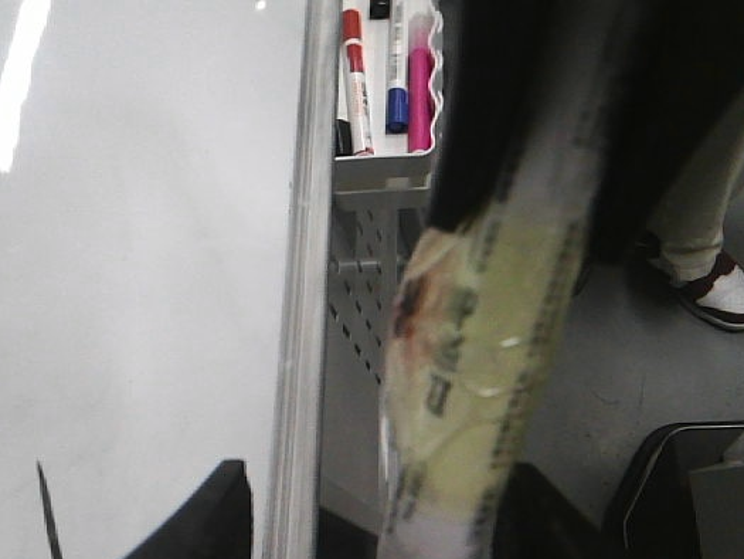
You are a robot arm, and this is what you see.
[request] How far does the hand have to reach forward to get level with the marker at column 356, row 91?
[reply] 44 cm.
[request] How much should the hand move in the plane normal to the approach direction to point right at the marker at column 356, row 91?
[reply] Left 1 cm and up 4 cm.
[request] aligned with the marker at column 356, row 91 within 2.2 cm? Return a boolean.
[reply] False
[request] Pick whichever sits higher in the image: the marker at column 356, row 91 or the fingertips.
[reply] The marker at column 356, row 91.
